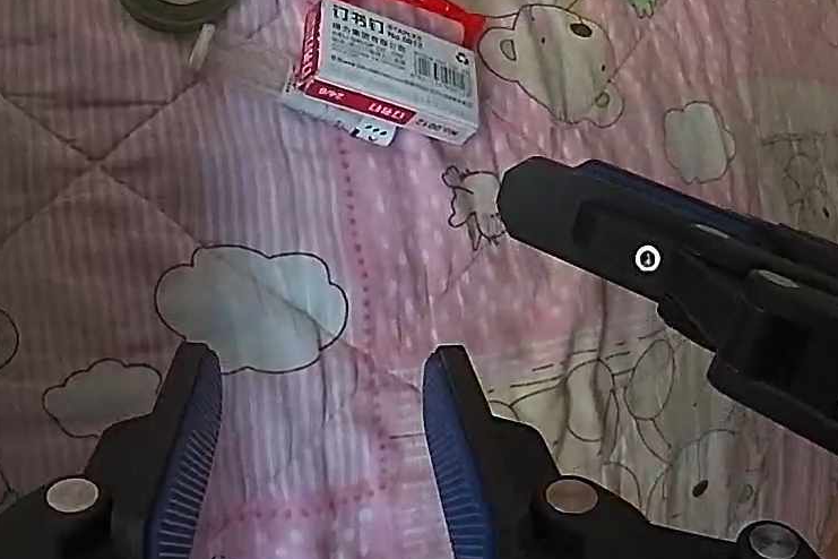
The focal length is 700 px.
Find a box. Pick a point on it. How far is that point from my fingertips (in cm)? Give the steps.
Where the fingertips would meet: at (317, 365), depth: about 13.1 cm
Box: at (361, 62), depth: about 24.1 cm
Ahead = object depth - fingertip depth = 24.1 - 13.1 = 11.0 cm
Right of the fingertips: about 1.5 cm
Down from the fingertips: about -7.7 cm
Total distance = sqrt(ahead^2 + right^2 + down^2) = sqrt(11.0^2 + 1.5^2 + (-7.7)^2) = 13.5 cm
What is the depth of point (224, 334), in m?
0.227
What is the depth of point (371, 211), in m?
0.256
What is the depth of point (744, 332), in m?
0.084
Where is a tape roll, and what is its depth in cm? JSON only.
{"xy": [165, 0], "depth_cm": 24.0}
